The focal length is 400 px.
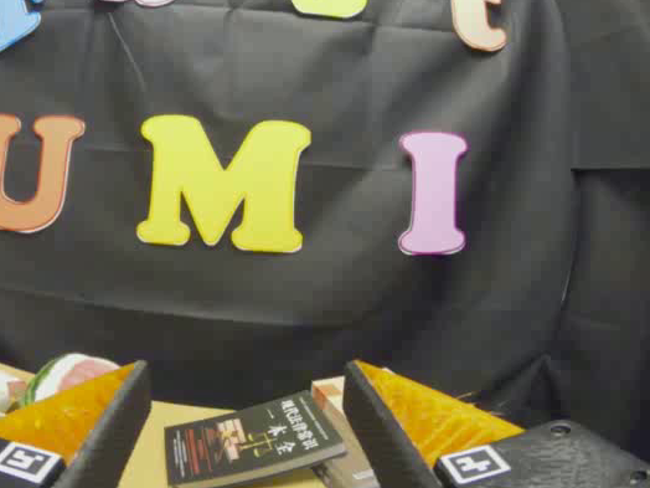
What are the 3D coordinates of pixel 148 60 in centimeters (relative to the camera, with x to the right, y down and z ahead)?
(-37.4, -44.8, 71.1)

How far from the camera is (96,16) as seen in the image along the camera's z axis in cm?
67.2

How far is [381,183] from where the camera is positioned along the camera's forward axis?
0.850 metres

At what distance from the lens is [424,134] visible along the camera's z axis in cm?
84.4

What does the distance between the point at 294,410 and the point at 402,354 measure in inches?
15.95

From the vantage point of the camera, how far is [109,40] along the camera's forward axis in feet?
2.262

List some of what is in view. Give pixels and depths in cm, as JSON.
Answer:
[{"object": "dark book", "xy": [253, 440], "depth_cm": 54.0}]

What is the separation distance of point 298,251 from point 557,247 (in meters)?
0.672

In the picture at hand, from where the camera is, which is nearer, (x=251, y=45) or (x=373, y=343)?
(x=251, y=45)

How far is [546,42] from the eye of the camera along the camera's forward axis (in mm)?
843

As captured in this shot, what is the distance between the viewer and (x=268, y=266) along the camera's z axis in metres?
0.837

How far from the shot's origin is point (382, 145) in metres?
0.840

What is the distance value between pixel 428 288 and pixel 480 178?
1.039 ft

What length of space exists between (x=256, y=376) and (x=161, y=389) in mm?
225

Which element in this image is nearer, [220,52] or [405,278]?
[220,52]

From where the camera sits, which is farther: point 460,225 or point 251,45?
point 460,225

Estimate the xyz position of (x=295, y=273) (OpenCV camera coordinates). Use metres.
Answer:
(-0.060, 0.073, 0.848)

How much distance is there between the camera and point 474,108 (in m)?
0.851
